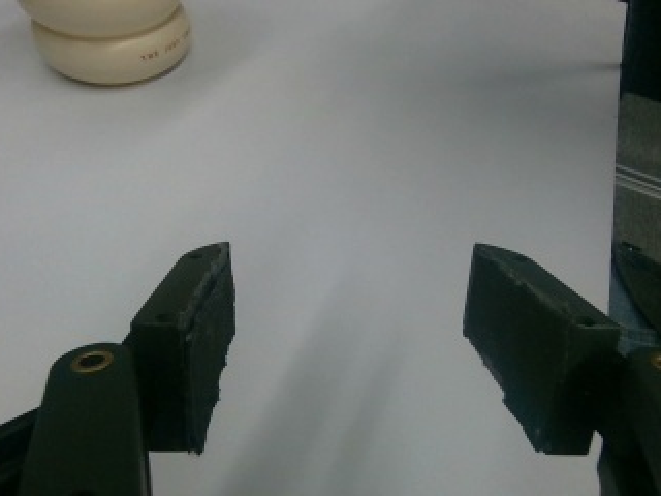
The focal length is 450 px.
Between point column 288, row 180 and point column 246, row 32, the one lying at greater depth is point column 246, row 32.
Between point column 34, row 249 and point column 573, row 110, the one lying at greater depth is point column 573, row 110.
From the viewpoint of this photo, point column 222, row 23 is 0.354 m away.
Point column 618, row 319 sits 0.333 m from the camera.
Going straight from point column 34, row 249 to point column 573, row 110 covers 0.358 m.
Straight-line distance, point column 288, row 180 to point column 618, row 319: 0.262 m.
The range from the camera to point column 626, row 290 is 0.356 m.
